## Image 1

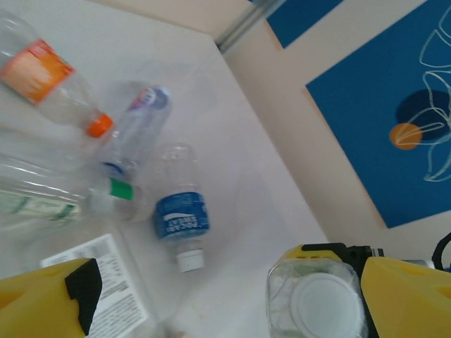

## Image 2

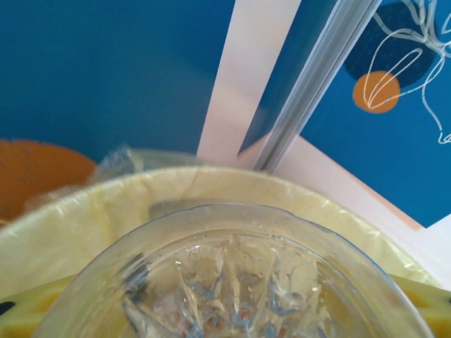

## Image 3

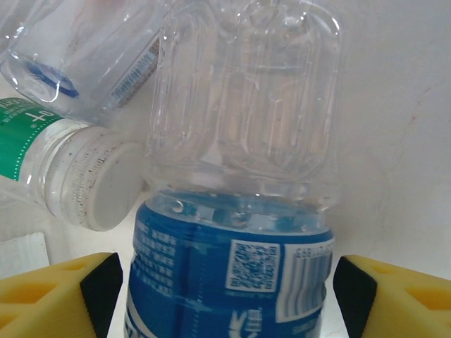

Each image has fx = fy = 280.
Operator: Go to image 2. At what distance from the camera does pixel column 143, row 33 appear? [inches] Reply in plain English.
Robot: Pixel column 143, row 33 appears at a camera distance of 5.7 in.
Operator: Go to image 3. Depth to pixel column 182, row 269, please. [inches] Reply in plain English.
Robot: Pixel column 182, row 269 sits 2.5 in from the camera.
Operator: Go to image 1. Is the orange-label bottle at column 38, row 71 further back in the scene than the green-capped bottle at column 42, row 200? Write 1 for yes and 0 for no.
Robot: 1
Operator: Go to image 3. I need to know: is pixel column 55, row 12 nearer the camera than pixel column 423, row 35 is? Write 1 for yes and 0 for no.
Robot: 0
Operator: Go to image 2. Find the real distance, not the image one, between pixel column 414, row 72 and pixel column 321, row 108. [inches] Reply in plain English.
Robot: The direct distance between pixel column 414, row 72 and pixel column 321, row 108 works out to 5.3 in.
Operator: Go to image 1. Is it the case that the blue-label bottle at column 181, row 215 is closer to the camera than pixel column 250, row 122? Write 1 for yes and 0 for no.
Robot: 1
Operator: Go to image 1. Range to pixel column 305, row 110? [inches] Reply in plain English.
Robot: The distance from the camera to pixel column 305, row 110 is 28.6 in.
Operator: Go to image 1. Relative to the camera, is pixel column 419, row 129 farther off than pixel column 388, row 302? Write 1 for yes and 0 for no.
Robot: 1
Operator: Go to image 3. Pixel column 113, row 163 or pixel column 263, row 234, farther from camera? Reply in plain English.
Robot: Between pixel column 263, row 234 and pixel column 113, row 163, the one that lies farther from the camera is pixel column 113, row 163.
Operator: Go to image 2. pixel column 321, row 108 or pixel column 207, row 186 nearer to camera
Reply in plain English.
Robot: Looking at pixel column 321, row 108 and pixel column 207, row 186, what sits nearer the lens is pixel column 207, row 186.
